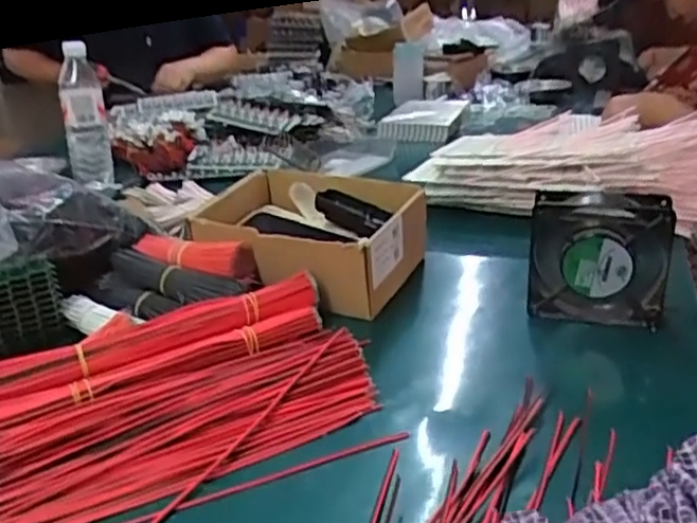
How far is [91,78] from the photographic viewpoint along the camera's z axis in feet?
4.27

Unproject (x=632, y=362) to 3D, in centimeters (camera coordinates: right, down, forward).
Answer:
(26.2, 9.3, 62.8)

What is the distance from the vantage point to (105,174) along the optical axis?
4.178 feet

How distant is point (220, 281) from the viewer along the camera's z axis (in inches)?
27.78

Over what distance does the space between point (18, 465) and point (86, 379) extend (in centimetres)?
9.9

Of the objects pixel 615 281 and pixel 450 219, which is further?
pixel 450 219

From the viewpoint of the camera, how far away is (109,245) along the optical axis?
31.10 inches

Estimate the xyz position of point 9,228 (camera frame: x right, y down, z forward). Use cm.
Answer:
(-32.5, -3.2, 65.2)

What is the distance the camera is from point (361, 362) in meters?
0.58

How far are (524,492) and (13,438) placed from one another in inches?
14.59

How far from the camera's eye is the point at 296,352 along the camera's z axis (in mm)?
605

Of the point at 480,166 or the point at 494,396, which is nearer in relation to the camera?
the point at 494,396

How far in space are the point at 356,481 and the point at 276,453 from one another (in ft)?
0.22

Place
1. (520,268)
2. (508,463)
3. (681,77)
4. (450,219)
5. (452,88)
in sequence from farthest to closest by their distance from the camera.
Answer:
(452,88) > (681,77) > (450,219) > (520,268) > (508,463)

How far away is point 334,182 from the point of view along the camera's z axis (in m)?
0.85

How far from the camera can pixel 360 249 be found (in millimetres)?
652

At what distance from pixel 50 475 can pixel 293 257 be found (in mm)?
311

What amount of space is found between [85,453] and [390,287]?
34.7cm

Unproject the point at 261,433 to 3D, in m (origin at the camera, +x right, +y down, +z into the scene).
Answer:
(-0.068, 0.134, 0.528)

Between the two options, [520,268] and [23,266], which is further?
[520,268]

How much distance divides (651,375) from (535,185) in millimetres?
338

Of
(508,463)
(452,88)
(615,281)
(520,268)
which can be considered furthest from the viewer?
(452,88)

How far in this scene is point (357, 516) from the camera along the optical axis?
0.45 metres
